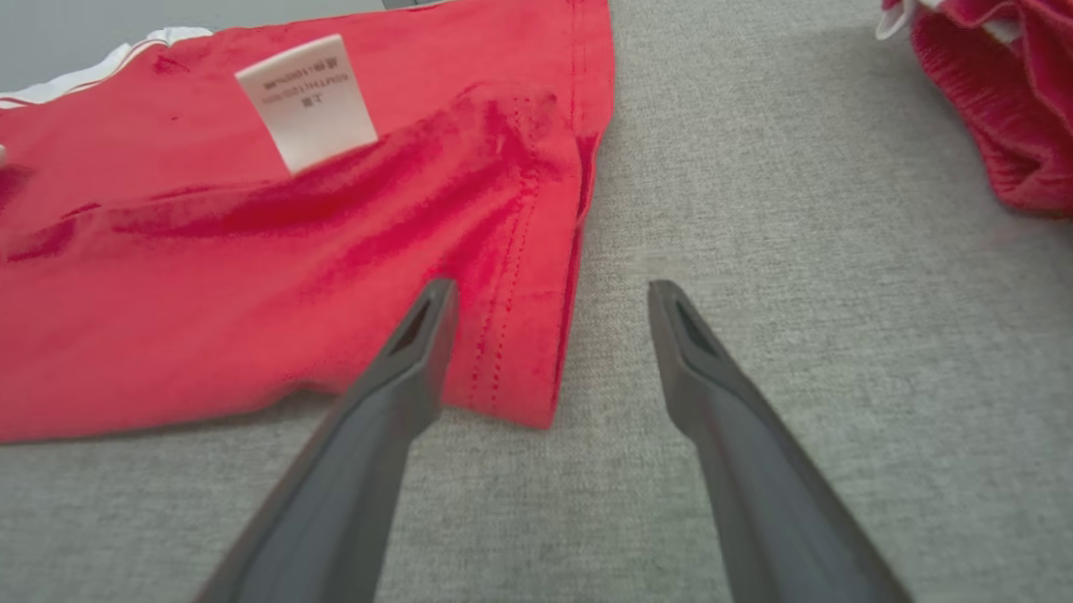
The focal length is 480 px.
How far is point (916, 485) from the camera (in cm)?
9.7
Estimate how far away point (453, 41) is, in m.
0.231
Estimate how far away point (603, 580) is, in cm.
9.7
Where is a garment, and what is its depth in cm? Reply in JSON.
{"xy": [163, 282], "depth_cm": 15.2}
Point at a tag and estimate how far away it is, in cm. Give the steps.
Location: (300, 86)
Edge pixels: (286, 50), (328, 157)
Span in the image = sqrt((328 - 286)^2 + (157 - 50)^2) = 115 px
Actual span: about 3.1 cm
Depth = focal length * actual span / span in the image = 480 * 3.1 / 115 = 12.9 cm
